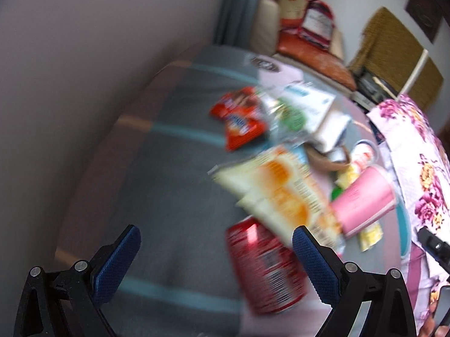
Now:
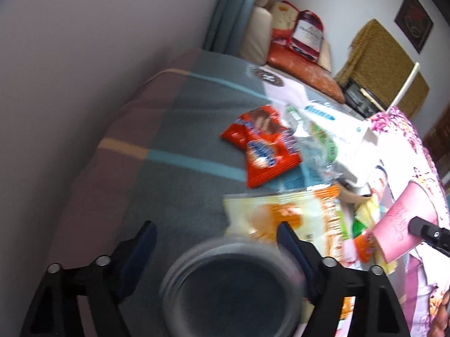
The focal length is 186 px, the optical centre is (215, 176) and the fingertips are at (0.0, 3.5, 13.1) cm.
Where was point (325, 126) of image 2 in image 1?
[297, 100]
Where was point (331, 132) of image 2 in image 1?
[302, 105]
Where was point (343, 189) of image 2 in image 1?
[313, 155]
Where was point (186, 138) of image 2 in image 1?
[182, 115]
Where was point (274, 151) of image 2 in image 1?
[246, 122]
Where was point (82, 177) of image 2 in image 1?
[101, 145]
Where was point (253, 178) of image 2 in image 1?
[230, 143]
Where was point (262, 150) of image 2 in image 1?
[236, 121]
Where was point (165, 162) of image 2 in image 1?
[162, 133]
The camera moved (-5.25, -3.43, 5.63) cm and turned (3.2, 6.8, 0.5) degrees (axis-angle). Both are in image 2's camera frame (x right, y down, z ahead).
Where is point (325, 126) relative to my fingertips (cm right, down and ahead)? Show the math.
Match in image 1: (297, 100)
Lens distortion: too large to triangulate
Depth by eye ~ 21.8 cm
Right of the camera ~ 15.2 cm
Down from the camera ~ -7.0 cm
Offset = (right, down, depth) - fingertips = (15.2, -7.0, 21.8) - (0.0, 3.5, 13.1) = (15.2, -10.5, 8.7) cm
Would closing now pinch that exact spot? no
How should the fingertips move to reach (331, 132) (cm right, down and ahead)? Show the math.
Match in image 1: (302, 105)
Lens distortion: too large to triangulate
Depth by eye ~ 20.7 cm
Right of the camera ~ 15.4 cm
Down from the camera ~ -5.9 cm
Offset = (right, down, depth) - fingertips = (15.4, -5.9, 20.7) - (0.0, 3.5, 13.1) = (15.4, -9.4, 7.6) cm
Would closing now pinch that exact spot? no
